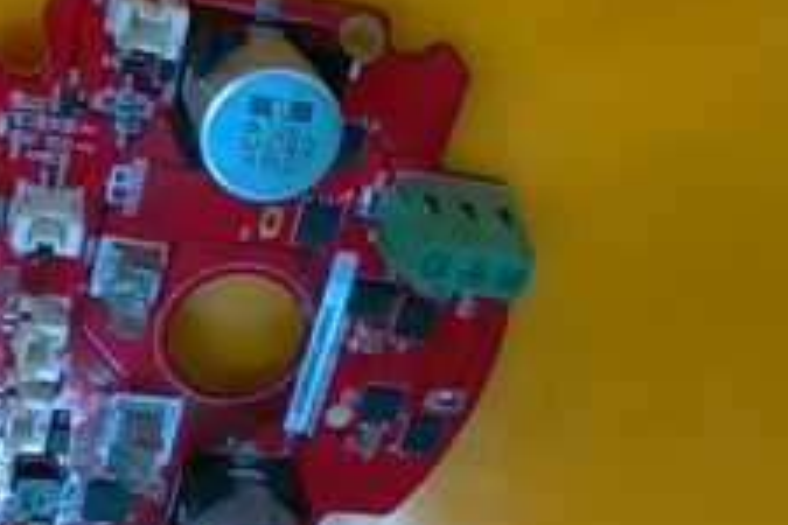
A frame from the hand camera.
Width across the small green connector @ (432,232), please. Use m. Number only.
0.020

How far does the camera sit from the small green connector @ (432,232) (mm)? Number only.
165

